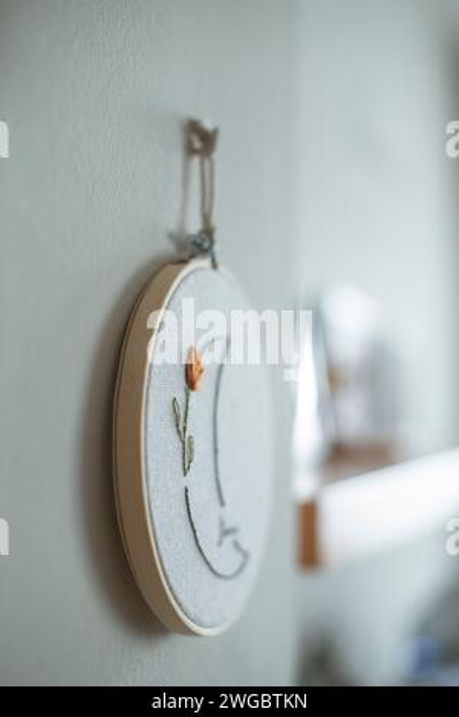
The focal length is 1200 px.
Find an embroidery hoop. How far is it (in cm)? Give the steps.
Position in the image: (135, 454)
Edges: (153, 277), (172, 629)
Apparent size = √((172 − 153)² + (629 − 277)²) = 353 px
Real size ≈ 15.4 cm
Depth = focal length × real size / apparent size = 1200 × 15.4 / 353 = 52.4 cm
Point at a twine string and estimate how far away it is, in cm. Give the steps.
Position in the image: (205, 185)
Edges: (198, 120), (214, 268)
Apparent size = √((214 − 198)² + (268 − 120)²) = 149 px
Real size ≈ 7.3 cm
Depth = focal length × real size / apparent size = 1200 × 7.3 / 149 = 58.8 cm
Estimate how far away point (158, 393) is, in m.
0.535
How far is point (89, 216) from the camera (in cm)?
51.6
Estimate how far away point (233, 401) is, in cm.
60.6
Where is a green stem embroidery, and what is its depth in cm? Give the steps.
Position in the image: (184, 431)
Edges: (185, 389), (187, 474)
Apparent size = √((187 − 185)² + (474 − 389)²) = 85 px
Real size ≈ 4.0 cm
Depth = focal length × real size / apparent size = 1200 × 4.0 / 85 = 56.5 cm
